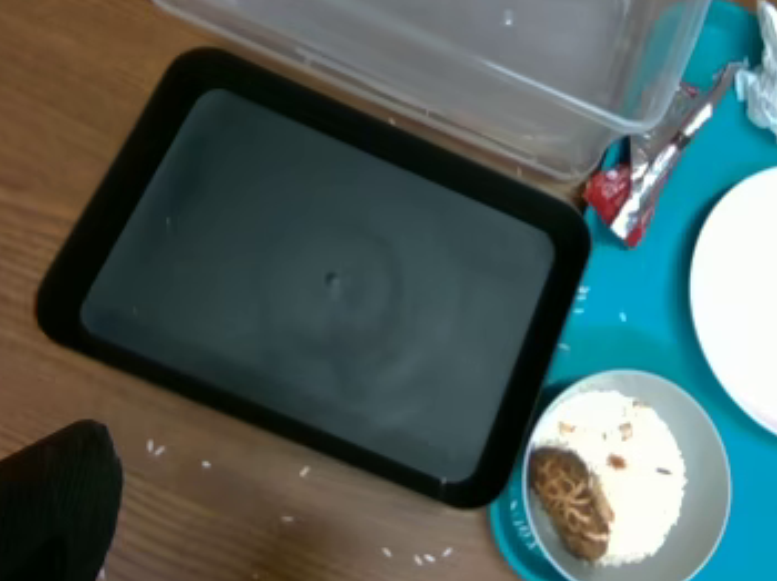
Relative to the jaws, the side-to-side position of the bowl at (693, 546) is 13.1cm right.
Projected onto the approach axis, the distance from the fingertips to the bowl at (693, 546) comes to 21.3cm.
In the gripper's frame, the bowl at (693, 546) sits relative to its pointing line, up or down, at 28.2cm down.
